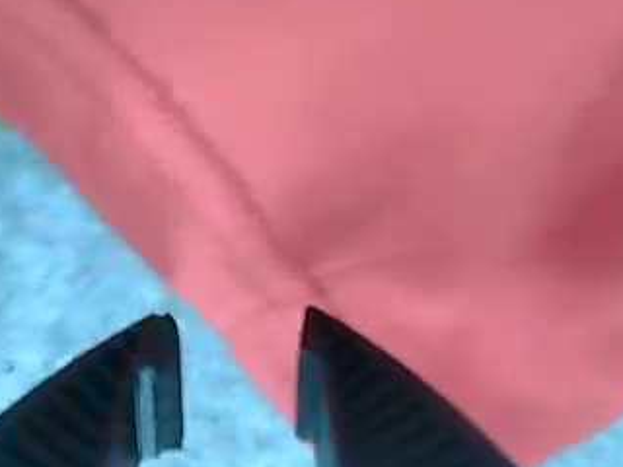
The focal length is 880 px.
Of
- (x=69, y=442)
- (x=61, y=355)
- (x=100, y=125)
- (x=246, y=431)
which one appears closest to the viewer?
(x=69, y=442)

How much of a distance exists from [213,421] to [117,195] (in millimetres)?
59

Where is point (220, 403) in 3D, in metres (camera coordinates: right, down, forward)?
(-0.017, 0.032, 0.166)

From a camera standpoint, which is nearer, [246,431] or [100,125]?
[100,125]

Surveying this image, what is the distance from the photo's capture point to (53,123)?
0.389ft

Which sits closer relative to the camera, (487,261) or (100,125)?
(100,125)

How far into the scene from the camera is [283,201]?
0.14 meters

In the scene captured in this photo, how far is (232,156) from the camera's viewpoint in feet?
0.42

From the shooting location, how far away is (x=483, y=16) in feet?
0.40

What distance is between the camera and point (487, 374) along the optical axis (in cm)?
17.5

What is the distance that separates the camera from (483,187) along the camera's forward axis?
0.466 feet

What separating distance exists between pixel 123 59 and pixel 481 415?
4.32 inches

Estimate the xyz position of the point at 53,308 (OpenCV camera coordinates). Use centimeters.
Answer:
(-4.2, 1.2, 14.2)

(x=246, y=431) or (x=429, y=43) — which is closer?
(x=429, y=43)

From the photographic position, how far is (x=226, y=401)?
0.17 meters

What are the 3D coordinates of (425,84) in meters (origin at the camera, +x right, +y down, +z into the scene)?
(0.016, -0.021, 0.127)

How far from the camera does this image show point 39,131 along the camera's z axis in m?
0.12

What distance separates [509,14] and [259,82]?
35 millimetres

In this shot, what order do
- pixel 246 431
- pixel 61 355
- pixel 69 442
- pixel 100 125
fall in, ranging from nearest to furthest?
pixel 69 442 < pixel 100 125 < pixel 61 355 < pixel 246 431

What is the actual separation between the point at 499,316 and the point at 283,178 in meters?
0.06

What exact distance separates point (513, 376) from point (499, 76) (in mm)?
71

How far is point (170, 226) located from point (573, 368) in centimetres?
8.9

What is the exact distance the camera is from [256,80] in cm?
12.1
